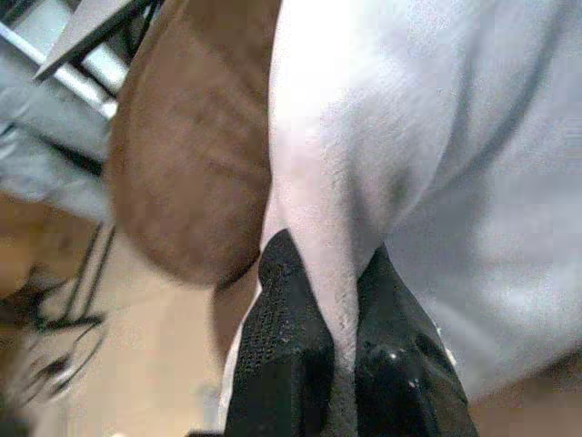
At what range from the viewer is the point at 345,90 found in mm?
63

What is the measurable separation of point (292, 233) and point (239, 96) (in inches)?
22.44

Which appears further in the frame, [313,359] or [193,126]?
[193,126]

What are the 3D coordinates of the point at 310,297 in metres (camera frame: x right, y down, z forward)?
(0.003, 0.013, 0.064)

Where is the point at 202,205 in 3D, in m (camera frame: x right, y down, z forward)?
(-0.146, -0.021, 0.588)

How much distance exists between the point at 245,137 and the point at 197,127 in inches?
3.10

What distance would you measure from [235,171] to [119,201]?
18.8 cm

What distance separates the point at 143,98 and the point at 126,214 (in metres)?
0.180

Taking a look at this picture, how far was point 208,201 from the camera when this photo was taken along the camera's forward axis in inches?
23.40

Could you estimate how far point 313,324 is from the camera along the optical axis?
0.060 meters

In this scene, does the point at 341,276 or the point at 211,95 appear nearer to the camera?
the point at 341,276

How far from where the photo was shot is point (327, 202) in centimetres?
6.3

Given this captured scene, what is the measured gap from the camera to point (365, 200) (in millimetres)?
64

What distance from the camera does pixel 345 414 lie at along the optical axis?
0.203 ft

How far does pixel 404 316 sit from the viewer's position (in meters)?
0.061

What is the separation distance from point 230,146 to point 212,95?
0.274 ft

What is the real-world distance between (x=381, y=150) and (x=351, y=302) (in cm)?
2.7

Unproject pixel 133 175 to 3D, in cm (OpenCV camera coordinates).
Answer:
(-24.4, -6.6, 56.0)

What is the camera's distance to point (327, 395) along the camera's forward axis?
2.42 inches

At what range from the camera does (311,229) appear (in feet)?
0.212

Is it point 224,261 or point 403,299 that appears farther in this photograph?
point 224,261
